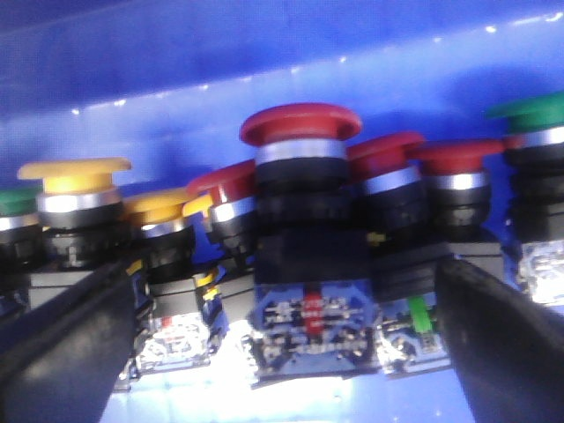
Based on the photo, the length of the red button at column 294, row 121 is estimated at 0.04 m.
